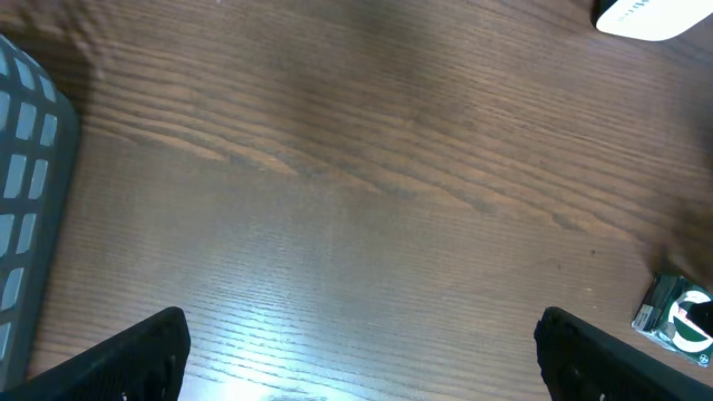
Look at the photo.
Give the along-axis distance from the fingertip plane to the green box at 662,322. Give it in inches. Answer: About 7.0 in.
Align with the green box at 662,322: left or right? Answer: Right.
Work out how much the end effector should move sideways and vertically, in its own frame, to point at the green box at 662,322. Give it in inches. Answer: 11.0 in to the right, 6.8 in down.
